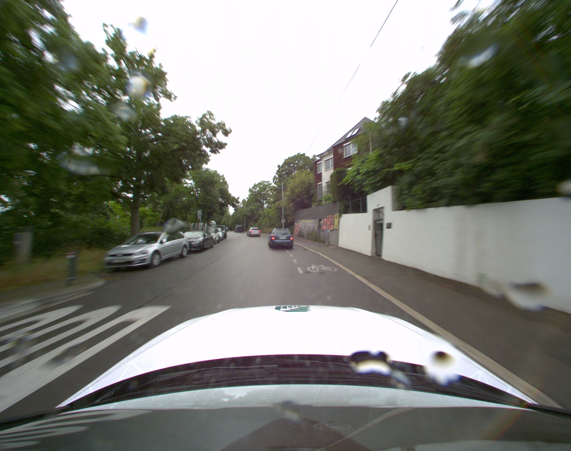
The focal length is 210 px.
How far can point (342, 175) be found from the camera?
15.4 meters

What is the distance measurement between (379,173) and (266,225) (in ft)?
133

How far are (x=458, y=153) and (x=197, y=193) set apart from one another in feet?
96.5

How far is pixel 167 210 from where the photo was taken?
38002 millimetres

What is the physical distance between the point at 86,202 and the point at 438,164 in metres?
18.4

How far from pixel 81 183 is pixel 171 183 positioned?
15.0 ft

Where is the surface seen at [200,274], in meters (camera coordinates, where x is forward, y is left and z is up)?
(6.78, 2.82, -1.58)

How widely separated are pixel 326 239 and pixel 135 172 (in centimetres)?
1342

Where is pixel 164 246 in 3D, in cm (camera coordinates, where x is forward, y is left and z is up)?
(939, 551, -98)

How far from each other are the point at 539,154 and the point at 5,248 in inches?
681

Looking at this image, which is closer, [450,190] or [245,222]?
[450,190]

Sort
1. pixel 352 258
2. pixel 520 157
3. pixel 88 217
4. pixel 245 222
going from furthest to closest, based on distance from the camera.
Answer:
pixel 245 222
pixel 88 217
pixel 352 258
pixel 520 157

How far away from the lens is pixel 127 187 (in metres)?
13.3

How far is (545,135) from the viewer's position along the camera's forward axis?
3460mm

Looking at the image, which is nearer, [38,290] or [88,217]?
[38,290]

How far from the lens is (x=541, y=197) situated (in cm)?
397

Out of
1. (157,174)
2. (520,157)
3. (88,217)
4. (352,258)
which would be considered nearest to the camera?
(520,157)

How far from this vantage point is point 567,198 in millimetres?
3488

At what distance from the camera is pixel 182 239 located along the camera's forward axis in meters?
11.5

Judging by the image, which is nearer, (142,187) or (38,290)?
(38,290)

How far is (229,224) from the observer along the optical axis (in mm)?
77540

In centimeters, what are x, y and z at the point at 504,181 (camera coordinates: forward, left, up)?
(422, -425, 83)

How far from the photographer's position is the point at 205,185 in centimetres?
2865
